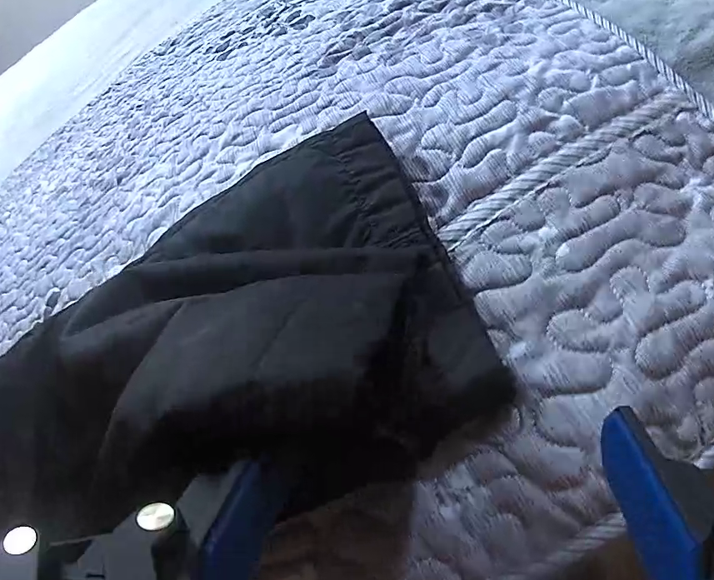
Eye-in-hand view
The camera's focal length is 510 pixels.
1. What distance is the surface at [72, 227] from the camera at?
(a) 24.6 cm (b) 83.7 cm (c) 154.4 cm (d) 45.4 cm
d
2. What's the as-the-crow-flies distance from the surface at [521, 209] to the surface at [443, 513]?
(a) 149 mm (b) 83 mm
a
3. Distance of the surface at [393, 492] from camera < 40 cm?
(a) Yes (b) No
a
